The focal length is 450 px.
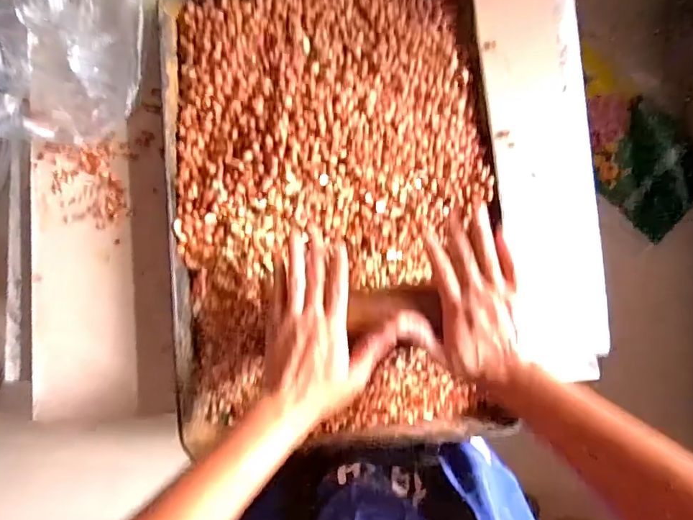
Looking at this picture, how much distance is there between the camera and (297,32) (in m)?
0.552

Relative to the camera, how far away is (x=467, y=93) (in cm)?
53.9

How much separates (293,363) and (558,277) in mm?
367

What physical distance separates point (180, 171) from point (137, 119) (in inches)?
4.20

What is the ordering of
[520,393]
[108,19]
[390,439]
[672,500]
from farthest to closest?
[108,19] > [390,439] > [520,393] > [672,500]

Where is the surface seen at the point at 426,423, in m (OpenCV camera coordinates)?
(0.096, 0.194, 0.542)

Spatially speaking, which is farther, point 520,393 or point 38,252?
point 38,252

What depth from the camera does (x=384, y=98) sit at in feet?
1.752

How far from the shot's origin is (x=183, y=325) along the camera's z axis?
538 mm

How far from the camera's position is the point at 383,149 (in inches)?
20.41

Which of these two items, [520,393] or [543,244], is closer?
[520,393]

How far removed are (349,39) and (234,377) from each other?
44.2cm

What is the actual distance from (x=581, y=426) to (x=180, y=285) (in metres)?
0.443

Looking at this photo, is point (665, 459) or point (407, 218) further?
point (407, 218)

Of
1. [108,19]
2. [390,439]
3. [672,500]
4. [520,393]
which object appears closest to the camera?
[672,500]

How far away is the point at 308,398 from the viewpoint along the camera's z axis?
44.4 centimetres

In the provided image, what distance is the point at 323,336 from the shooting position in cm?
46.1

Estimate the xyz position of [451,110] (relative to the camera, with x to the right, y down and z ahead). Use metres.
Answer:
(0.130, -0.184, 0.539)

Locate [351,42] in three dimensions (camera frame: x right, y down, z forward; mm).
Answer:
(6, -275, 550)

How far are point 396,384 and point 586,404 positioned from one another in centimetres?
21.4

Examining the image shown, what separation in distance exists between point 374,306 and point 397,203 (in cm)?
13.4

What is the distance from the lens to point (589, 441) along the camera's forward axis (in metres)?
0.390

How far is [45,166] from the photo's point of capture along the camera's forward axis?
0.589m
